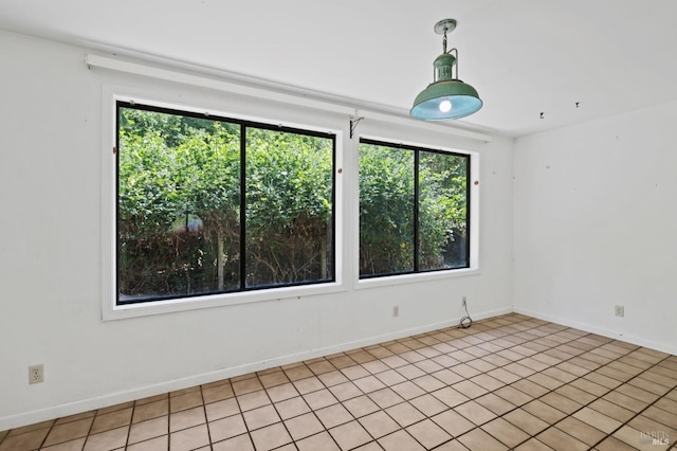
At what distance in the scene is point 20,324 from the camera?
82.1 inches

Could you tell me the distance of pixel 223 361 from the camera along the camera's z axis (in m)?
2.70

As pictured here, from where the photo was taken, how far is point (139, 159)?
256cm

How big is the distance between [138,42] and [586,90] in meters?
3.56

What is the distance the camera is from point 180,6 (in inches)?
71.1

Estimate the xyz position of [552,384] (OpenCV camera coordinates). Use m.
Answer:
(1.68, 1.25, 2.61)

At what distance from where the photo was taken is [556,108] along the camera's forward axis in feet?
11.0

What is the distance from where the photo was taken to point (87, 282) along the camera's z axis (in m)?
2.26

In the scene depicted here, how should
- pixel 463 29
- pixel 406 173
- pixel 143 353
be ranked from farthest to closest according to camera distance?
pixel 406 173 > pixel 143 353 > pixel 463 29

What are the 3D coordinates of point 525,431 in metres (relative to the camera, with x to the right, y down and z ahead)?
(1.15, 1.27, 2.04)

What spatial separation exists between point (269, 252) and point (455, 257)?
97.9 inches

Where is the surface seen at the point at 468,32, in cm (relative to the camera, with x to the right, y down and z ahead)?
(79, -118, 203)

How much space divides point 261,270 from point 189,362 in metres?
0.92

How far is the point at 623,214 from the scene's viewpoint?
3.54 meters

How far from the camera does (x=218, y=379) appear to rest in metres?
2.67

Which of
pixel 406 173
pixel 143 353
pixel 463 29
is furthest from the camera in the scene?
pixel 406 173

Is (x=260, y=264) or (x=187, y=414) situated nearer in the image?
(x=187, y=414)

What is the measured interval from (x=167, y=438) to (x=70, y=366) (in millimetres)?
865

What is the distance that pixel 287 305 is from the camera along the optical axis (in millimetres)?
2982

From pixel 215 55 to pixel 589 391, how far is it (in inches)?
145

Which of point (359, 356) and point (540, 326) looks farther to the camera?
point (540, 326)

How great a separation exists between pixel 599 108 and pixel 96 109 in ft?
14.6

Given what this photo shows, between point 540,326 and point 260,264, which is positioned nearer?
point 260,264
